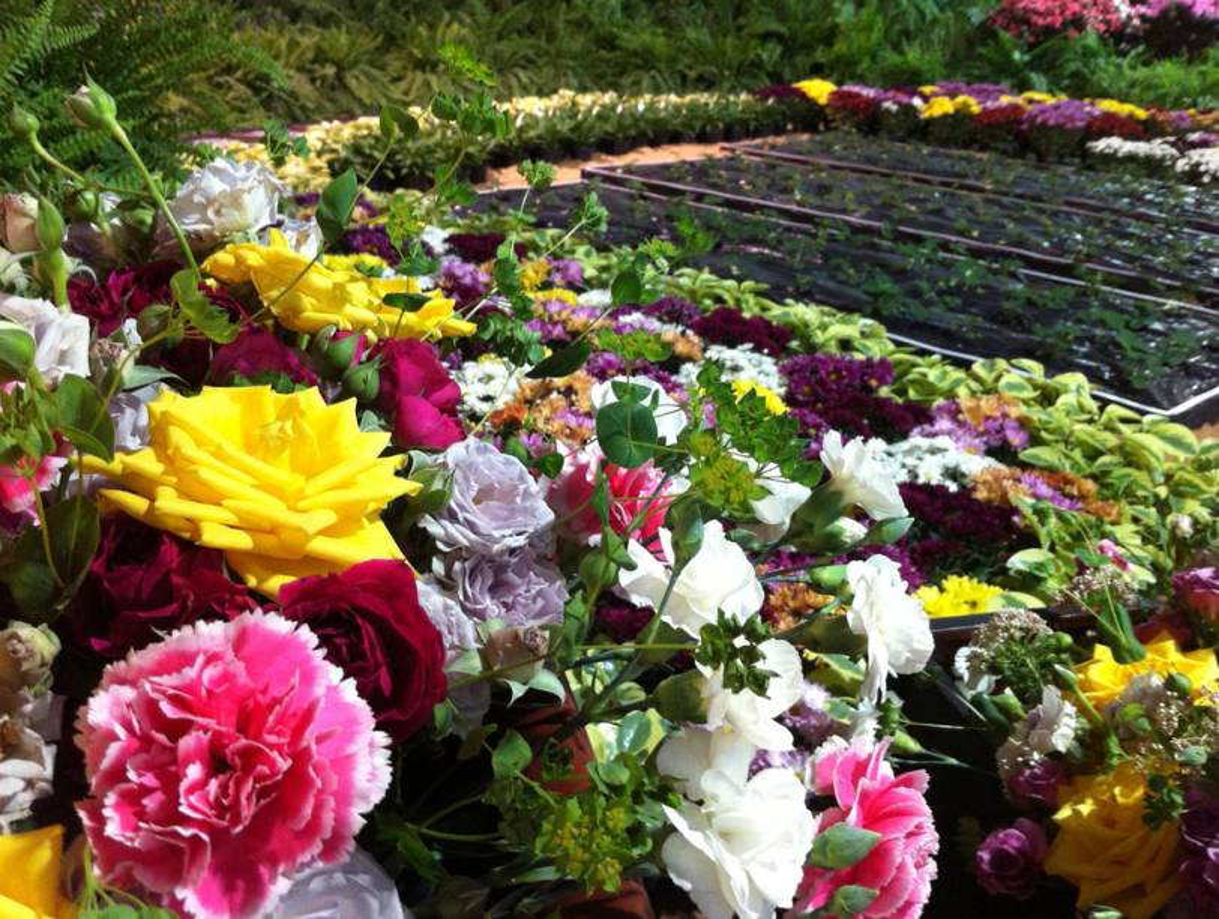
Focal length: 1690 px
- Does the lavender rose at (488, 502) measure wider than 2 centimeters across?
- Yes.
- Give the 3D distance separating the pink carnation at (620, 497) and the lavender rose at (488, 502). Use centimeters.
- About 6.5 centimeters.
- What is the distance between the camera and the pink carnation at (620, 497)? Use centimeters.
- About 69.0 centimeters.
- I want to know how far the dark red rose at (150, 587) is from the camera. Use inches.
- About 21.5 inches.
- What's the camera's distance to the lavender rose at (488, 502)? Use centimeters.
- About 65.0 centimeters.
